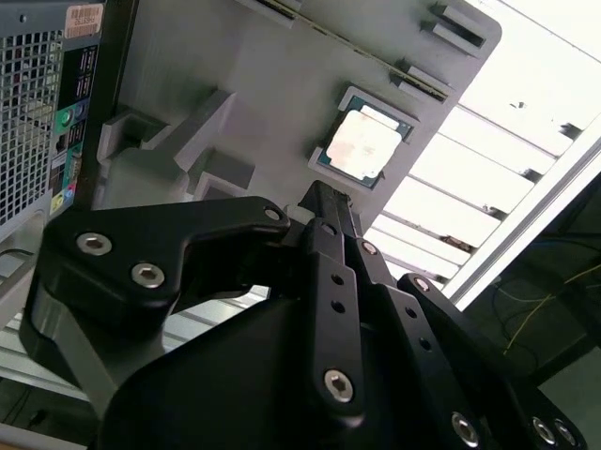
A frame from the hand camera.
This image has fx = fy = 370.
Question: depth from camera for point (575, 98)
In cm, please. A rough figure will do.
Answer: Approx. 26 cm.

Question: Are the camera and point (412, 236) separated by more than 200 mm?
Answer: Yep.

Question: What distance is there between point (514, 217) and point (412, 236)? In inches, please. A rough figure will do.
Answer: Approx. 3 in.

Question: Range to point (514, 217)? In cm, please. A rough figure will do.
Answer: Approx. 31 cm.

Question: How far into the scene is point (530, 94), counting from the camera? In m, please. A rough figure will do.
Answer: Approx. 0.26 m.

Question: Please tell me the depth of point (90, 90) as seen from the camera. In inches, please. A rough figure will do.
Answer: Approx. 10 in.

